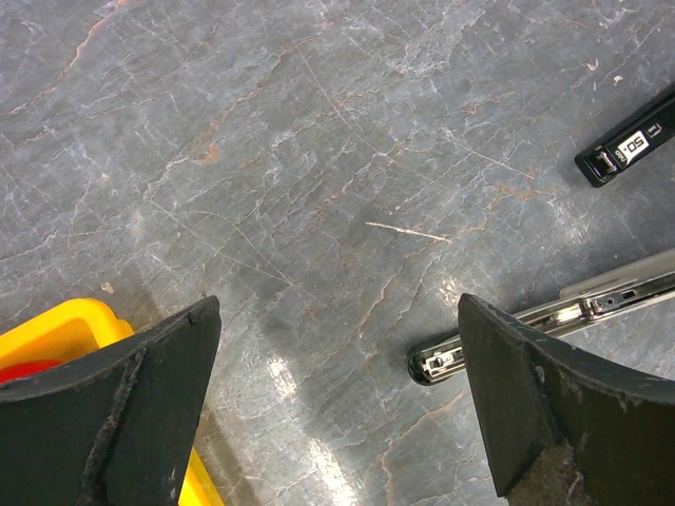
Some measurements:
How far ahead along the tool axis is the long silver metal bar from the TCP?
A) 2.6 inches
B) 1.1 inches
C) 4.0 inches
D) 1.7 inches
C
Determine whether the long silver metal bar is positioned to the right of the gripper in the frame.
A) No
B) Yes
B
